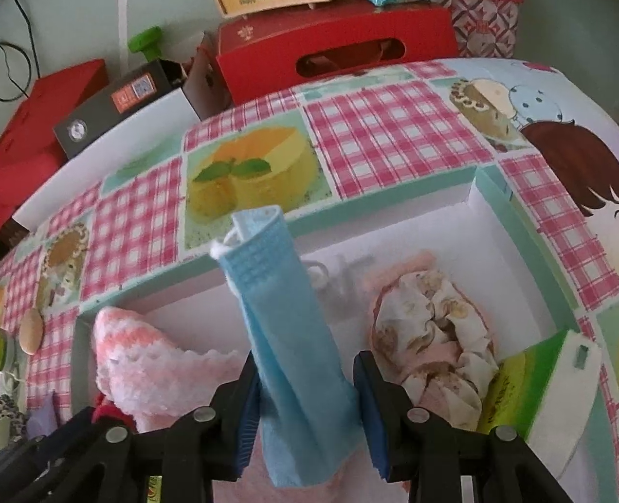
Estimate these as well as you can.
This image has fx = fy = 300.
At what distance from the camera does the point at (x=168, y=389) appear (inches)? 3.9
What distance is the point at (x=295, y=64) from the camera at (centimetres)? 32.0
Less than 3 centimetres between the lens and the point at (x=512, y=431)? nope
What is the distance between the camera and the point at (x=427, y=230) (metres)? 0.162
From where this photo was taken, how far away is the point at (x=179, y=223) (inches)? 8.5
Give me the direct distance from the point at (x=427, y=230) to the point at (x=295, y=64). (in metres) 0.284
